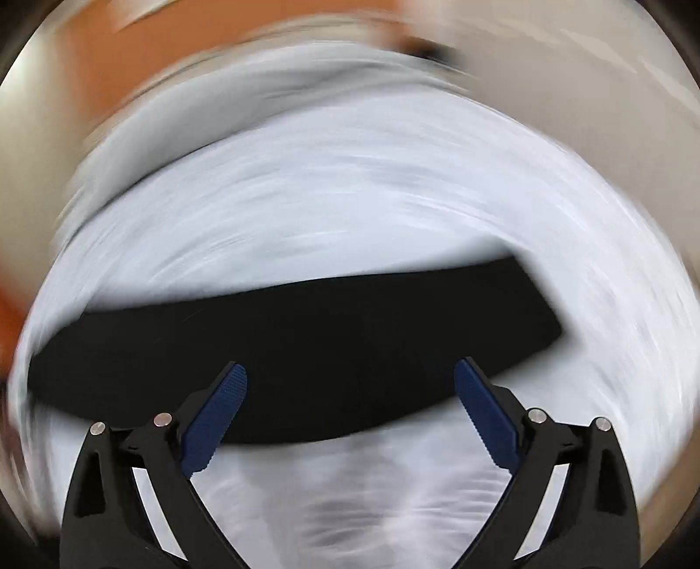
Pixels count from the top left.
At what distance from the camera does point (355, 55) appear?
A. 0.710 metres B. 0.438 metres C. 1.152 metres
A
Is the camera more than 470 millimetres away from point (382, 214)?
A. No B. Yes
A
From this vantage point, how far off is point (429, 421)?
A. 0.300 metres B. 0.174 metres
B
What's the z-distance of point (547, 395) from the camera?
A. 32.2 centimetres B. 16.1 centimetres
B
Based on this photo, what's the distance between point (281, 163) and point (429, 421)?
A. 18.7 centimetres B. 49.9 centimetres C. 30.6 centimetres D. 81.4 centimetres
B
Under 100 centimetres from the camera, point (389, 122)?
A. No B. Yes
B
